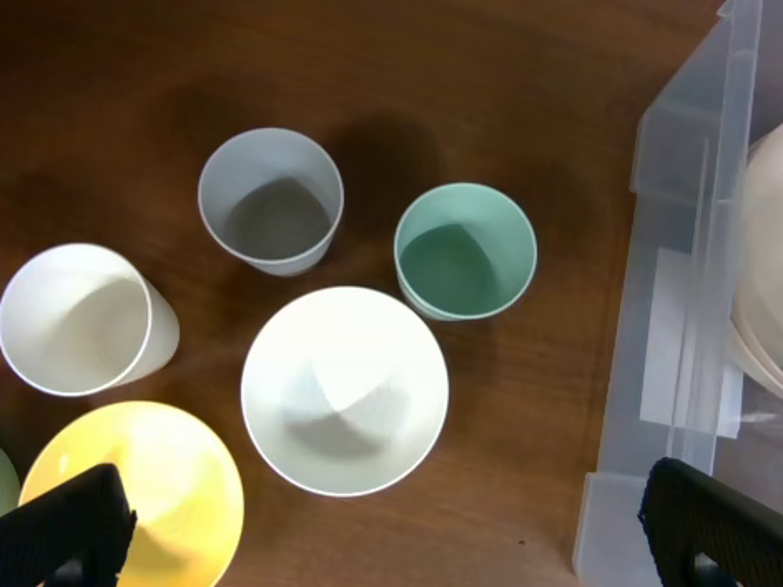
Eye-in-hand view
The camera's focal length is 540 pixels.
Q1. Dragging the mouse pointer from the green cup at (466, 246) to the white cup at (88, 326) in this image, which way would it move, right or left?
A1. Left

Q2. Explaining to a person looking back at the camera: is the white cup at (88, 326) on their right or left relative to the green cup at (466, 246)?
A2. Right

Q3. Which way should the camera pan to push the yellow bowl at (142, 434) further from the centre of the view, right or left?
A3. Right

